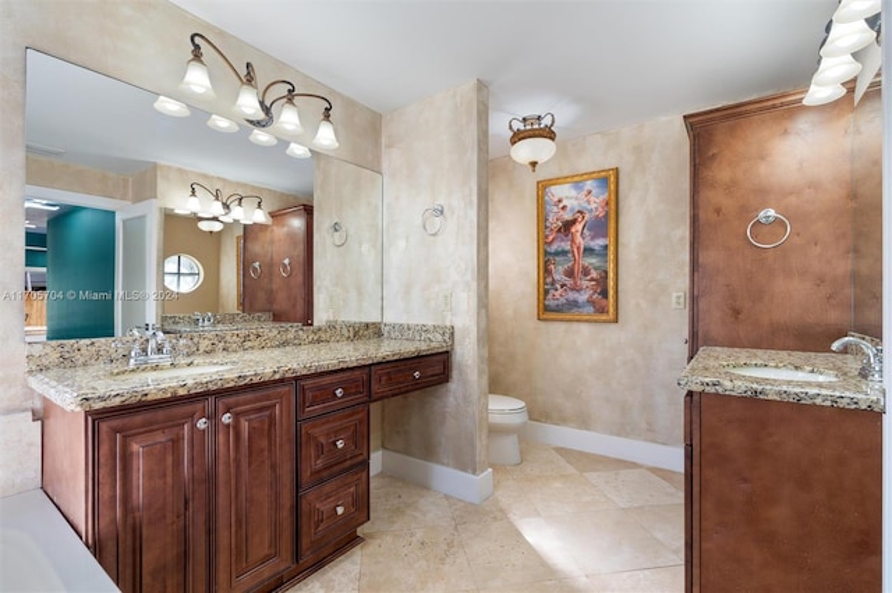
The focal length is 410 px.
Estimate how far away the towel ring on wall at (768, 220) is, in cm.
199.0
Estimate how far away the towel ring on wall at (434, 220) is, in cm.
247.3
